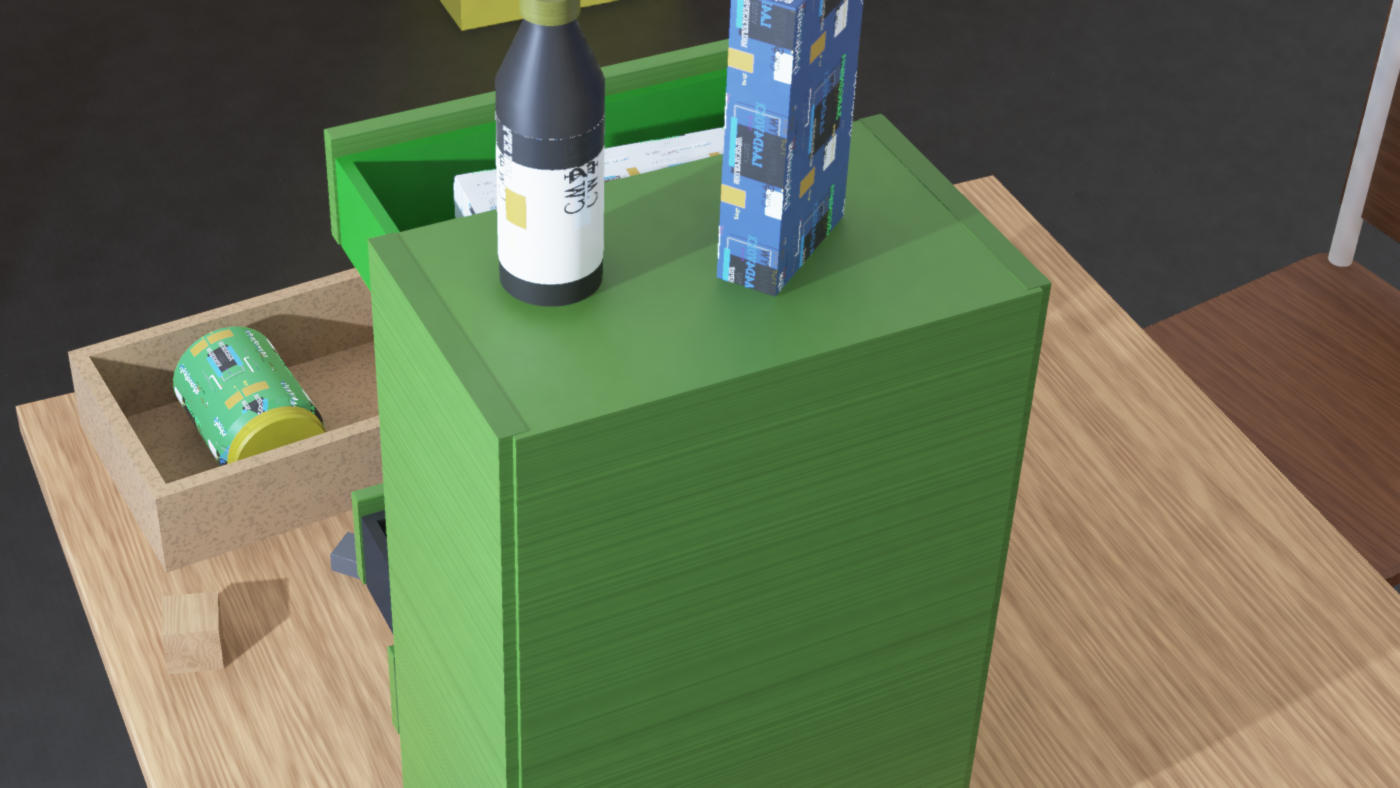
Find which of the bottle @ x=550, y=158 and pixel x=2, y=458 lies farther from the camera.
Pixel x=2, y=458
The cube @ x=192, y=632 vs pixel x=511, y=278: how much deeper into the scene is the first?
Approx. 0.44 metres
Checking: how far is the jar @ x=242, y=395 from my camera right now?
Approx. 1.81 metres
Which one is less deep in the scene, pixel x=206, y=436 or pixel x=914, y=448?
Pixel x=914, y=448
